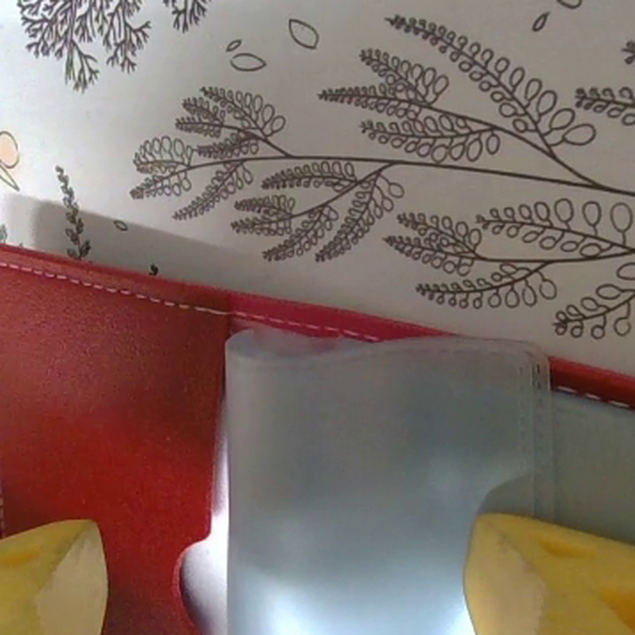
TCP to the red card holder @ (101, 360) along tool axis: 0.04 m
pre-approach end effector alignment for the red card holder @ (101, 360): 0.03 m to the left, then 0.01 m up
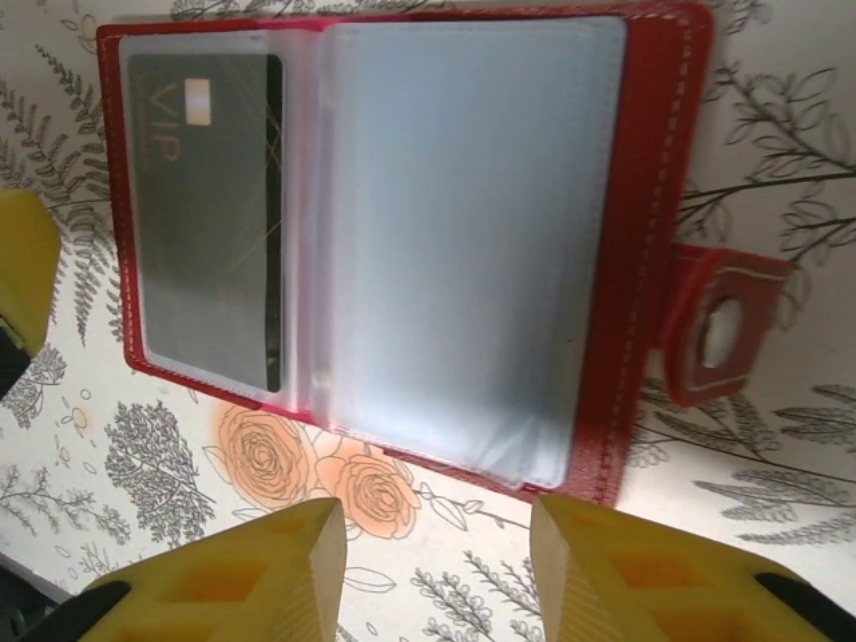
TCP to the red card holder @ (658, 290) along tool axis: 0.02 m
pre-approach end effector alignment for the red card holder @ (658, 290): 0.04 m to the right, then 0.03 m up
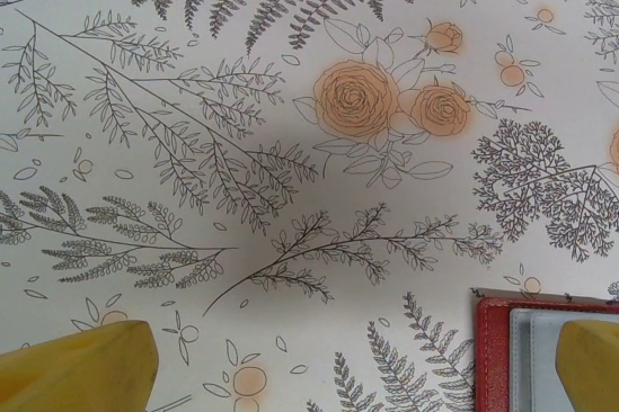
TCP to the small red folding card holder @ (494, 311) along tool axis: 0.07 m
